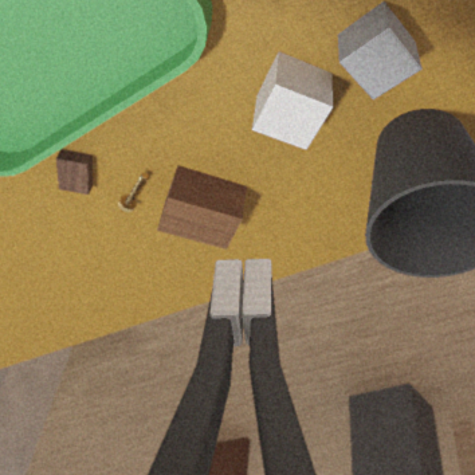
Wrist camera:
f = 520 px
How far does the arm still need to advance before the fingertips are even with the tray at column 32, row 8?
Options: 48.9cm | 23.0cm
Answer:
23.0cm
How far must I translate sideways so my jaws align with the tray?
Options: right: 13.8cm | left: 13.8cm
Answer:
left: 13.8cm
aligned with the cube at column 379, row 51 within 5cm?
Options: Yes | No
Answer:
No
